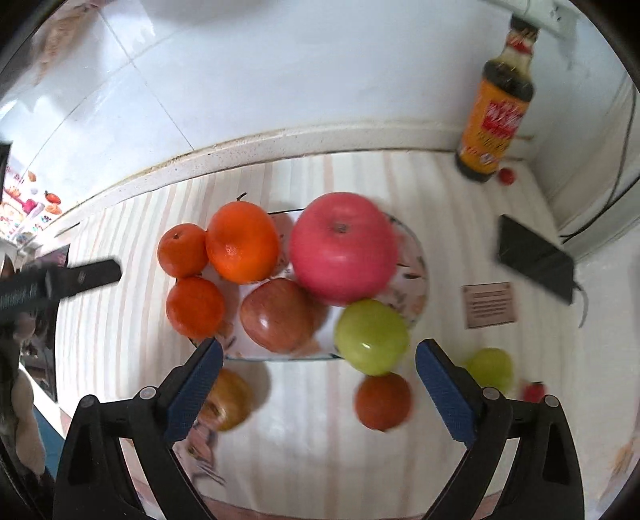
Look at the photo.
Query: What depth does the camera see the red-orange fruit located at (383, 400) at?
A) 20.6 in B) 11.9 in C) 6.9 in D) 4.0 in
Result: C) 6.9 in
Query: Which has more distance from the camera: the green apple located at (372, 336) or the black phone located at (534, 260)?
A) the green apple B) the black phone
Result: B) the black phone
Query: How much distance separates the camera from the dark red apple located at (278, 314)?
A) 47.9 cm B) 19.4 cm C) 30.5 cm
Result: B) 19.4 cm
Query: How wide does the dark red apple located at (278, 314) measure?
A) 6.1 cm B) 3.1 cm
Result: A) 6.1 cm
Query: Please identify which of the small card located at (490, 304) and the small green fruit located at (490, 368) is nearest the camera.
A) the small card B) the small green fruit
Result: B) the small green fruit
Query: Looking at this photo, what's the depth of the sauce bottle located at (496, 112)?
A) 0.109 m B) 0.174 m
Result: B) 0.174 m
